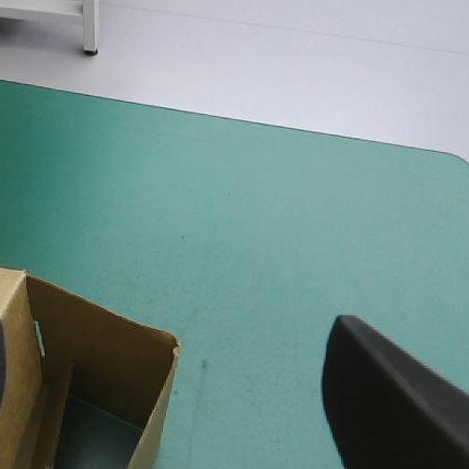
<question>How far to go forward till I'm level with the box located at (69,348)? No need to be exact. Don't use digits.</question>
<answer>Twenty-five centimetres.</answer>
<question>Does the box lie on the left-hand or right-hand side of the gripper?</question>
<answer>Left.</answer>
